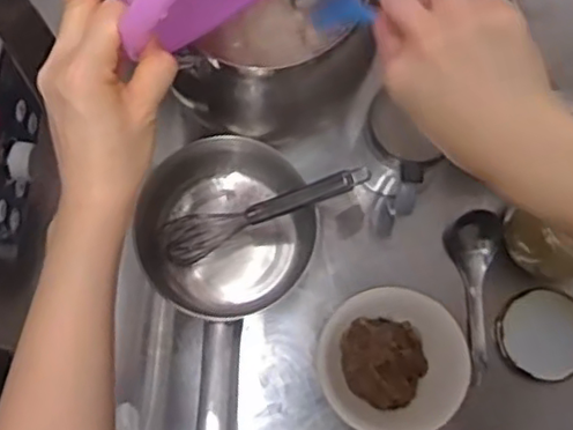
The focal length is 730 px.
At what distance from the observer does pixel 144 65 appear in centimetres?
42.1

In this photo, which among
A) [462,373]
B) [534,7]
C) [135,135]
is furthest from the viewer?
[462,373]

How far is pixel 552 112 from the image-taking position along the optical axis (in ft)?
1.278

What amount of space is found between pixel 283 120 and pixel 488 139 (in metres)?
0.278

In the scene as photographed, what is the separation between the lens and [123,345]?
733mm

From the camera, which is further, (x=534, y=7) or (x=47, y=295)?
(x=534, y=7)

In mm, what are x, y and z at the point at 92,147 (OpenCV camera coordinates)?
(-109, -38, 409)

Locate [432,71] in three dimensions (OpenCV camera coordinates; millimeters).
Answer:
(79, -78, 402)

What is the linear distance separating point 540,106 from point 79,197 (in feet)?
0.838

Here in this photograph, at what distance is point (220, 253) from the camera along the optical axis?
0.704 meters

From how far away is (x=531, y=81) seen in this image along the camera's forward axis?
15.33 inches

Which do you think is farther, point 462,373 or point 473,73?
point 462,373

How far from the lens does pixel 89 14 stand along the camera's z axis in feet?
1.354

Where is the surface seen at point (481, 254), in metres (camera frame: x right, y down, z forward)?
(0.178, 0.037, 0.681)

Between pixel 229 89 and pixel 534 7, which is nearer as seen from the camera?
pixel 534 7

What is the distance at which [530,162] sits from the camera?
1.305 ft

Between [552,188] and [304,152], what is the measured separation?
1.274 ft

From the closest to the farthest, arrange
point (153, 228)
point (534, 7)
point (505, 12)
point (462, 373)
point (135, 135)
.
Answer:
point (505, 12) → point (135, 135) → point (534, 7) → point (462, 373) → point (153, 228)

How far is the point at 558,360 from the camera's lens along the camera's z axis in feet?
2.245

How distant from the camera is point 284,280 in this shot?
691mm

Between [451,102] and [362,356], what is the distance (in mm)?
283

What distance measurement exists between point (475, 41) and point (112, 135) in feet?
0.668

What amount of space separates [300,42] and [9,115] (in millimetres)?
283
